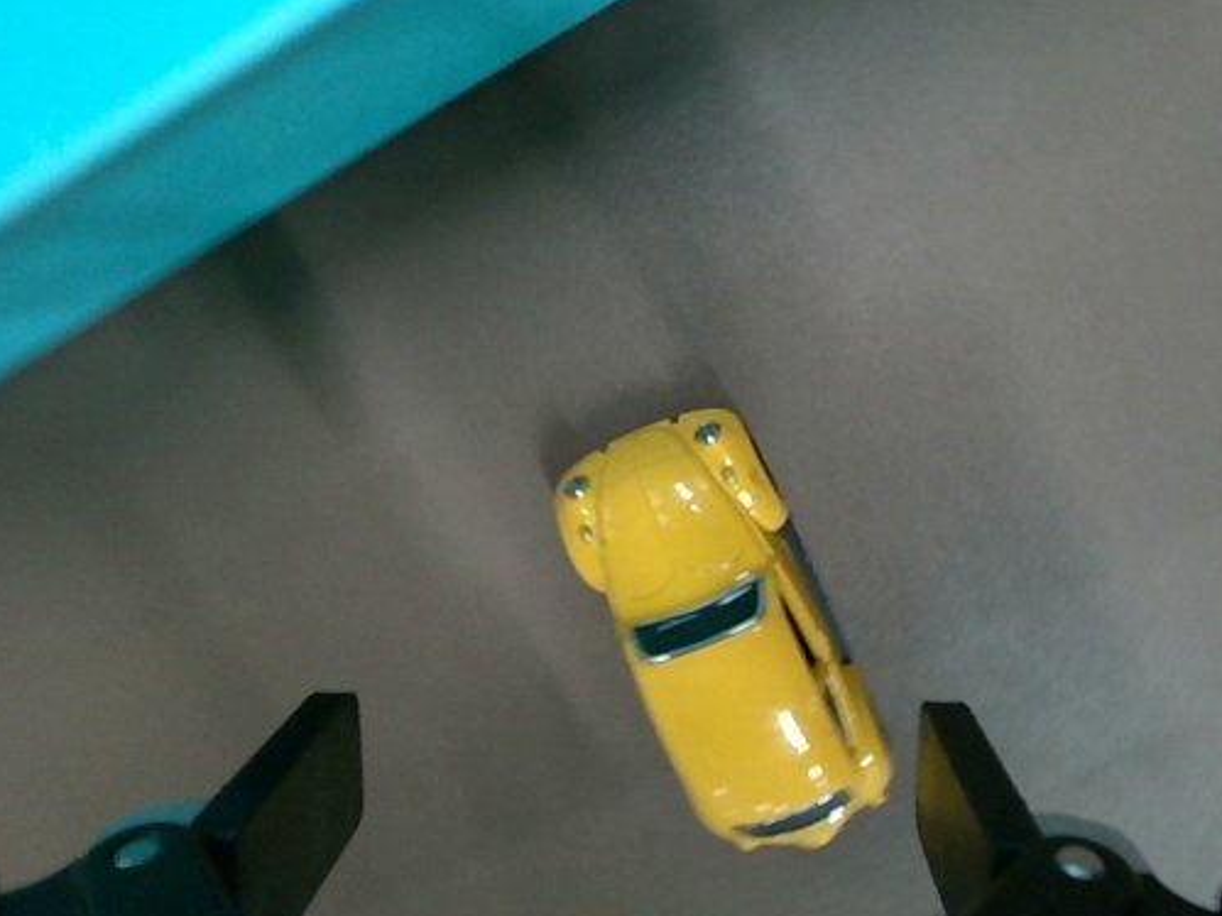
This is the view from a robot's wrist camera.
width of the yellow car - 1.8 in
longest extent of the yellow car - 3.9 in
